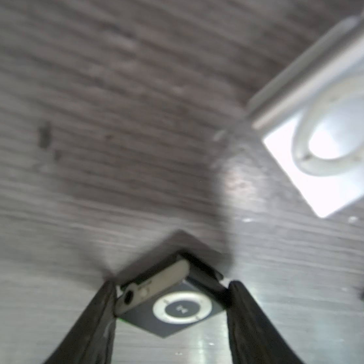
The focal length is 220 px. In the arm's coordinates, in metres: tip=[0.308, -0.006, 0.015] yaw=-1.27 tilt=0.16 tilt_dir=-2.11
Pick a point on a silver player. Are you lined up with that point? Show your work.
Silver player: pixel (347, 119)
Where the gripper would land: (167, 296)
Error right in the image ≈ 0.037 m
Error up in the image ≈ 0.078 m
Image right, in the arm's axes = (cos(yaw), sin(yaw)) = (cos(-1.27), sin(-1.27)) = (0.296, -0.955)
Image up, in the arm's axes = (-sin(yaw), cos(yaw)) = (0.955, 0.296)
Move = error right × image right + error up × image up = 0.037 × (0.296, -0.955) + 0.078 × (0.955, 0.296) = (0.085, -0.012) m
Target = tip + move = (0.308, -0.006) + (0.085, -0.012) = (0.393, -0.018) m
Length of the move = √(0.085² + (-0.012)²) = 0.086 m
Lined up (within 0.02 m)? 0.086 ≥ 0.02, so no
